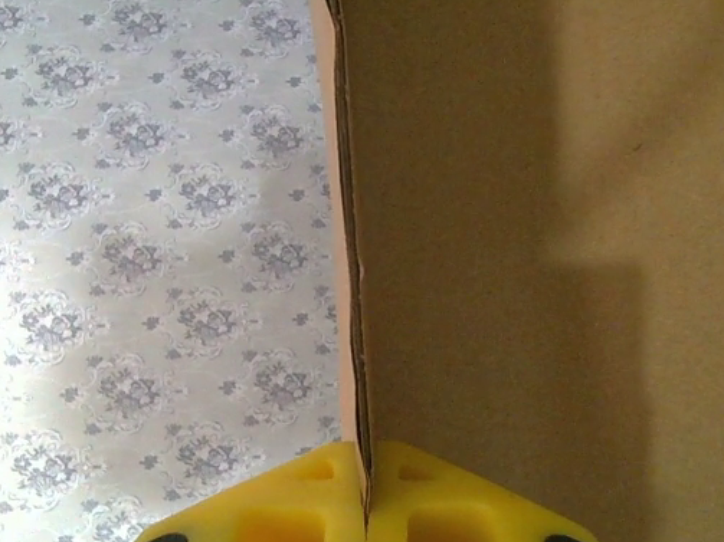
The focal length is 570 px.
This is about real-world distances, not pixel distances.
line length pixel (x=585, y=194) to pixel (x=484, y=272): 1.4 inches
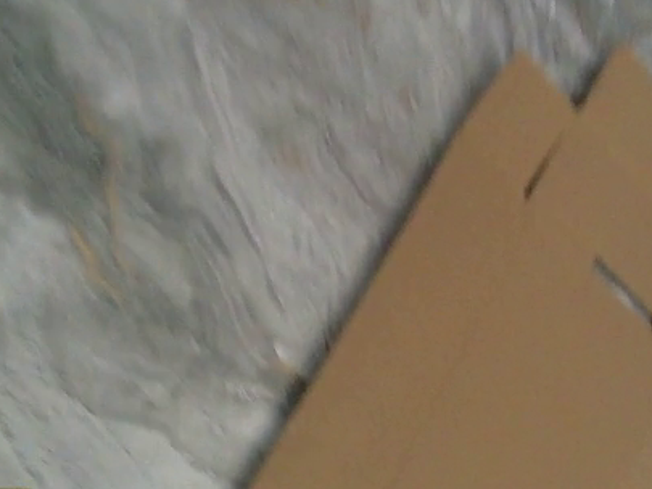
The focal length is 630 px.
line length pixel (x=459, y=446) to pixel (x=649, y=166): 7.5 inches
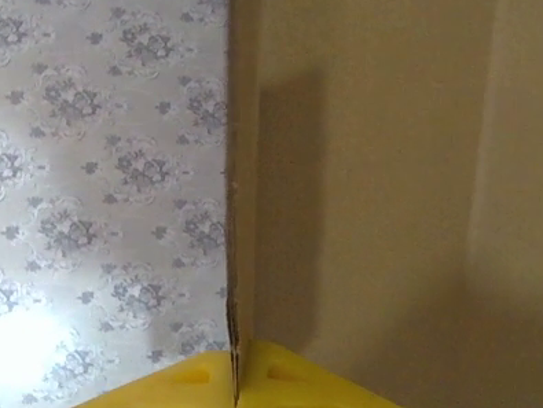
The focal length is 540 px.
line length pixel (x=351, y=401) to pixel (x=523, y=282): 5.6 inches
